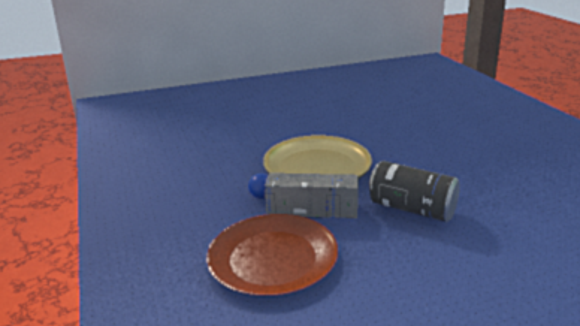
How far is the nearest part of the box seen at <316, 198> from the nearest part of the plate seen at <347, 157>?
approx. 22 millimetres
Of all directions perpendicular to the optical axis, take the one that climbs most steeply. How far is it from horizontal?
approx. 62 degrees
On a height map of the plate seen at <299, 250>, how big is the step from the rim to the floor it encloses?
approx. 11 millimetres
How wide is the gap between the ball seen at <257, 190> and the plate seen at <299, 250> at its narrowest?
approx. 52 millimetres
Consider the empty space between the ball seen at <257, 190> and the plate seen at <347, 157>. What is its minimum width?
approx. 17 millimetres
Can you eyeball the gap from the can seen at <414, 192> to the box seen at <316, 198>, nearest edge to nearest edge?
approx. 17 millimetres
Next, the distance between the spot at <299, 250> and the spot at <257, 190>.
approx. 141 millimetres
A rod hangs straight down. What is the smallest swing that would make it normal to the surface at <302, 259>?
approx. 0 degrees
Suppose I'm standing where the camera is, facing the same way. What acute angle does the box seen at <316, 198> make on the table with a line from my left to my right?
approx. 6 degrees
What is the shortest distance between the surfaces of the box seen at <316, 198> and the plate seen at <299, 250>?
approx. 13 millimetres
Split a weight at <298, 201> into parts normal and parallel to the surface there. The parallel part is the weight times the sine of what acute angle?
approx. 90 degrees
